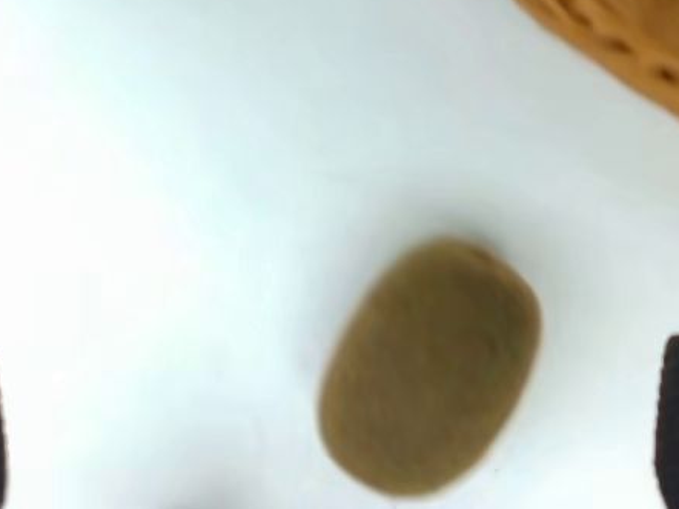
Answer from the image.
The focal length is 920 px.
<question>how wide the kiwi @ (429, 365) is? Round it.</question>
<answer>about 6cm</answer>
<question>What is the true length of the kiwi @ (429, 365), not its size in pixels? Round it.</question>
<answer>about 8cm</answer>
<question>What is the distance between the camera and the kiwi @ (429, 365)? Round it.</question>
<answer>about 28cm</answer>
